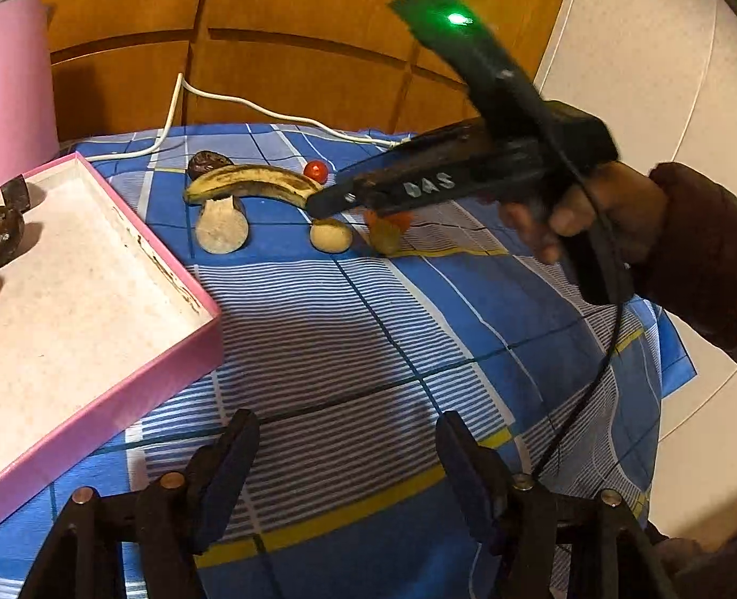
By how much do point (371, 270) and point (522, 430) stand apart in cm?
14.1

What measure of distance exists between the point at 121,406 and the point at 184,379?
3.0 cm

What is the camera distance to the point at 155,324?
13.2 cm

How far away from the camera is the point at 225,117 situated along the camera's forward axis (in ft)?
1.438

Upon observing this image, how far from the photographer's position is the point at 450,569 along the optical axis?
3.65 inches

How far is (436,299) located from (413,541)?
0.153 m

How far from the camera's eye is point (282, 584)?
7.5 cm

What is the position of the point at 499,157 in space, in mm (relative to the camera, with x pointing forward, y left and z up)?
(115, -52, 57)

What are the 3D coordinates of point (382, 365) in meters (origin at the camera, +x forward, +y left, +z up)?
(0.159, -0.007, -0.032)

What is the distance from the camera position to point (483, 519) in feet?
0.215

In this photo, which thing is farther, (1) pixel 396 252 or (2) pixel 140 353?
(1) pixel 396 252

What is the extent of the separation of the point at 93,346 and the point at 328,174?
0.279 meters

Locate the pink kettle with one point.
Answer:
(2, 98)

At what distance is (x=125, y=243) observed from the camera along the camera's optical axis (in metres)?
0.163

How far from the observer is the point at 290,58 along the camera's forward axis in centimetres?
41.9

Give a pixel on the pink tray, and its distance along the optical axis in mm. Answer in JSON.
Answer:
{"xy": [146, 376], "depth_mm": 90}

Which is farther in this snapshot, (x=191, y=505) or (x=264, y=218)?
(x=264, y=218)

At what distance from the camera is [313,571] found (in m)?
0.081

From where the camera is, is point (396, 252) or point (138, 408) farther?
point (396, 252)
